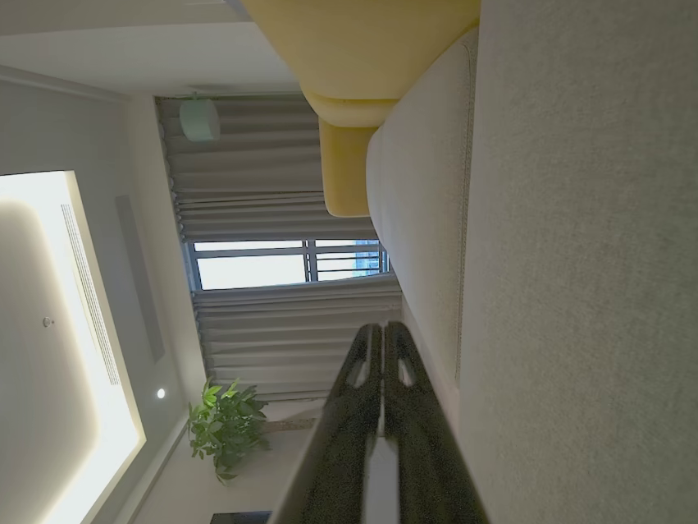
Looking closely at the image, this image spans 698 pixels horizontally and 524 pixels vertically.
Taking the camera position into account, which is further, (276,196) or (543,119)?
(276,196)

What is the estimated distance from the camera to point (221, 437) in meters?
3.248

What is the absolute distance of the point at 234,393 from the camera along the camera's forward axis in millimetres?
3533

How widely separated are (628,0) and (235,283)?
4.179 m

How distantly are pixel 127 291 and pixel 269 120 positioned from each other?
184.8cm

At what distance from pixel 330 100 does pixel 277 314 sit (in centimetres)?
274.0

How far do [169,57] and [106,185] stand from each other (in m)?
1.451

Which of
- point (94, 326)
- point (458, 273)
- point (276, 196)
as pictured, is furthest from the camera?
point (276, 196)

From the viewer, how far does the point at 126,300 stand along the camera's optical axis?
341.8 cm

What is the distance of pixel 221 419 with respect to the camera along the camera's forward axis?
326.0 cm

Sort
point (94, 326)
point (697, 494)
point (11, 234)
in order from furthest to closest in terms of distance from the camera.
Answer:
point (94, 326) → point (11, 234) → point (697, 494)

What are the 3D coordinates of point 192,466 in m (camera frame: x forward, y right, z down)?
(3.386, -1.343, 1.744)

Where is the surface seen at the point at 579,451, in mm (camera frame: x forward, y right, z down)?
(180, 112, 92)

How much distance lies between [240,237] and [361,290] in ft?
4.014

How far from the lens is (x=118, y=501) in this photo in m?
2.952

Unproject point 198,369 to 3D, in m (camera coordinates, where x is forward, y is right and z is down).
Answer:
(4.075, -1.509, 1.077)

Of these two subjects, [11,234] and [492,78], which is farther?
[11,234]

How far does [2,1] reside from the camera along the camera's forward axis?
166.5 cm

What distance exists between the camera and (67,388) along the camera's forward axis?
276.5cm

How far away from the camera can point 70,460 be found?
271.2cm

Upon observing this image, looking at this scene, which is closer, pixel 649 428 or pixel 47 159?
pixel 649 428

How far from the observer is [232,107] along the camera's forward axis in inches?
141.40

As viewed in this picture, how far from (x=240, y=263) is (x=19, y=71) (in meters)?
2.161
